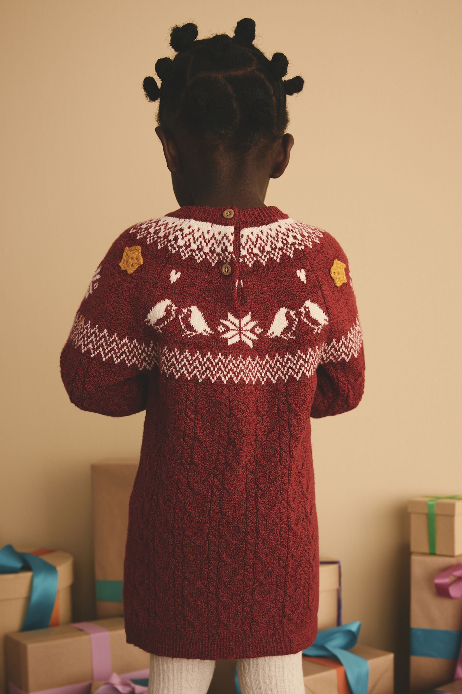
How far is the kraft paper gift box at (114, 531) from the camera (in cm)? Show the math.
Opposite edges: (114, 462), (114, 616)
Actual size: about 33.8 cm
Size in pixels = 616 - 462 = 154 px
Focal length: about 670 px
Depth = focal length * actual size / size in pixels = 670 * 33.8 / 154 = 147.1 cm
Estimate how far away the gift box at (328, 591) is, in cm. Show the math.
Opposite edges: (330, 560), (330, 627)
Actual size: about 15.4 cm
Size in pixels = 627 - 560 = 67 px
Depth = focal length * actual size / size in pixels = 670 * 15.4 / 67 = 154.0 cm
